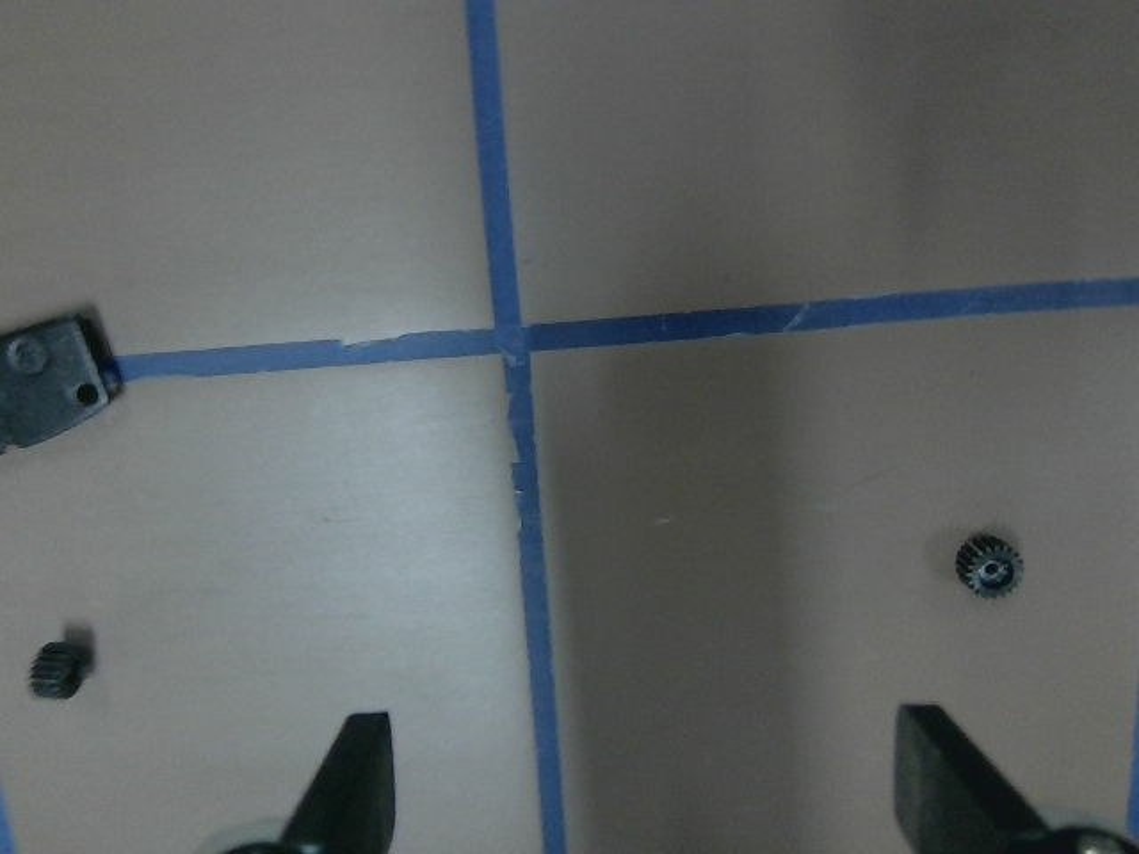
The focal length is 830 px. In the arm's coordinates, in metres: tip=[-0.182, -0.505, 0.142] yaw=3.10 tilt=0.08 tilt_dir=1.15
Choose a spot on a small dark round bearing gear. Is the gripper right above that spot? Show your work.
Small dark round bearing gear: at (990, 568)
Where the gripper would land: (621, 501)
Offset right in the picture ≈ 0.139 m
Offset up in the picture ≈ -0.027 m
Picture right, in the arm's axes = (cos(yaw), sin(yaw)) = (cos(3.10), sin(3.10)) = (-0.999, 0.042)
Picture up, in the arm's axes = (-sin(yaw), cos(yaw)) = (-0.042, -0.999)
Move = offset right × picture right + offset up × picture up = 0.139 × (-0.999, 0.042) + (-0.027) × (-0.042, -0.999) = (-0.138, 0.033) m
Target = tip + move = (-0.182, -0.505) + (-0.138, 0.033) = (-0.320, -0.472) m
Length of the move = √((-0.138)² + 0.033²) = 0.142 m
Lined up (within 0.02 m)? 0.142 ≥ 0.02, so no
